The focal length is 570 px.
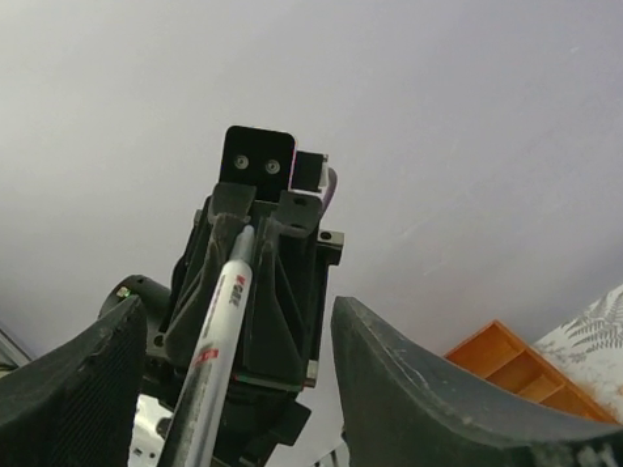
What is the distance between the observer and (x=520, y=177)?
775 mm

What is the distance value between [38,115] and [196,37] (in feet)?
0.740

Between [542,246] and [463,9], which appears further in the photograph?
[542,246]

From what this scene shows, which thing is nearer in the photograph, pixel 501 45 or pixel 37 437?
pixel 37 437

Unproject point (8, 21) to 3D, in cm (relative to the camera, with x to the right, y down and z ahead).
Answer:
(-37.1, -26.0, 65.3)

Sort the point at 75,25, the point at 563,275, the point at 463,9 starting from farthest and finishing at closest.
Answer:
the point at 563,275, the point at 463,9, the point at 75,25

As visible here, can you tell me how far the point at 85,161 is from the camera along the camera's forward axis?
70.7 cm

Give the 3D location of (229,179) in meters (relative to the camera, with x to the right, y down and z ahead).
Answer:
(-0.047, -0.030, 0.315)

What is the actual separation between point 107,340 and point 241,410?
0.717ft

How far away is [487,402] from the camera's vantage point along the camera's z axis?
8.4 cm

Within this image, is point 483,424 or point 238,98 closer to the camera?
point 483,424

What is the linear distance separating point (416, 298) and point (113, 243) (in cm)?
42.3

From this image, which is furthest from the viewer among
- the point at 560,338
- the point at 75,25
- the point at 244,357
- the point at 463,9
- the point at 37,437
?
the point at 560,338

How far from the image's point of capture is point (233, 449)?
0.347 m

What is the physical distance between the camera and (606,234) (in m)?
0.809

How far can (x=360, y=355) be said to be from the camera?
0.115m

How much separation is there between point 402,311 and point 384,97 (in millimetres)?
293

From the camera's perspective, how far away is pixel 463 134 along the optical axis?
75.1 cm

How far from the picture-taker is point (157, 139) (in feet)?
2.328

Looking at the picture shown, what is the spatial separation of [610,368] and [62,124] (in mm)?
715

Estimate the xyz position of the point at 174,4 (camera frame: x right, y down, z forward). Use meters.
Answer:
(-0.166, -0.277, 0.670)

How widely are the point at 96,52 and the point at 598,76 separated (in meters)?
0.628

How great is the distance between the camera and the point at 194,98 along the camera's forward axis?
27.62 inches
